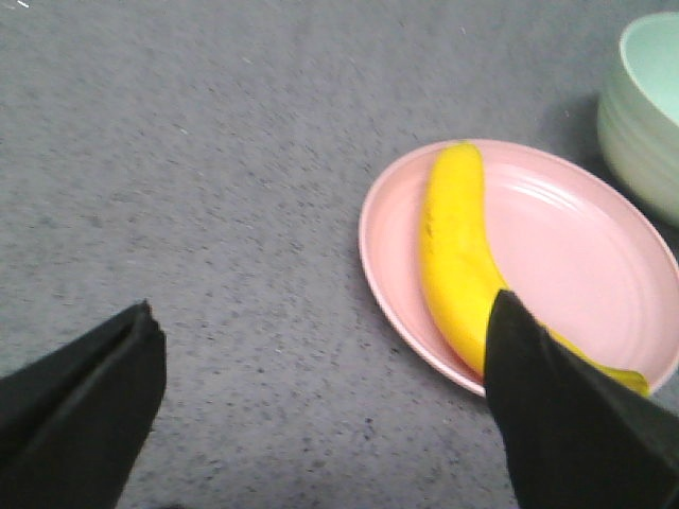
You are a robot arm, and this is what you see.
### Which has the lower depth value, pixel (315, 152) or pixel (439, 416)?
Pixel (439, 416)

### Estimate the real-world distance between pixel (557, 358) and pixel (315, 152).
30.2 cm

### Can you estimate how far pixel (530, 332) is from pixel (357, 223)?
24.3 cm

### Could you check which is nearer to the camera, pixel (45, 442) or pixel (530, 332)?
Pixel (45, 442)

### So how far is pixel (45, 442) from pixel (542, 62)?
51.7 cm

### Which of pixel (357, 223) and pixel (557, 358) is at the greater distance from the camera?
Pixel (357, 223)

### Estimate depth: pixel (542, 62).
49.3 cm

